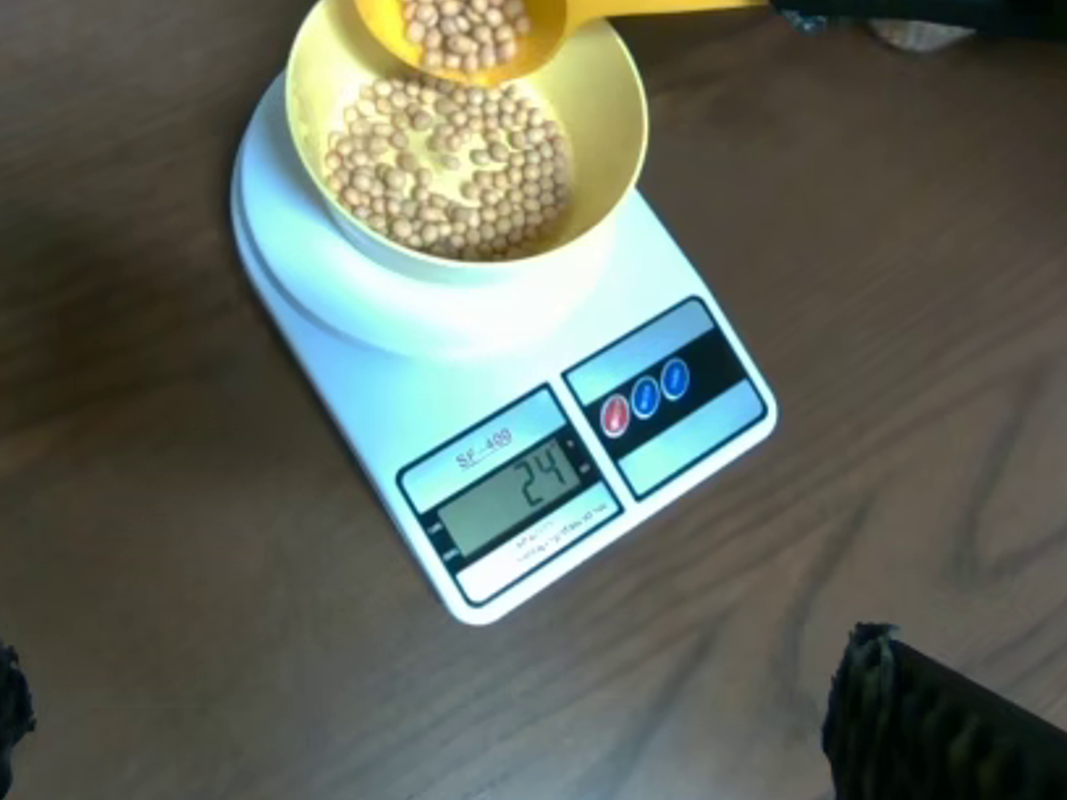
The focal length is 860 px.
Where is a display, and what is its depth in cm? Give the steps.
Location: (536, 478)
Edges: (452, 534), (566, 459)
Size in pixels = sqrt((566 - 452)^2 + (534 - 459)^2) = 136 px
True size ≈ 5.0 cm
Distance from the camera = focal length * true size / size in pixels = 860 * 5.0 / 136 = 31.6 cm
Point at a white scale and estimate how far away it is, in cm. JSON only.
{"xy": [541, 405], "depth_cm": 31.3}
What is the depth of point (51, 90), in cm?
35.0
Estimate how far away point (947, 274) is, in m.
0.379
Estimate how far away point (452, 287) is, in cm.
28.6
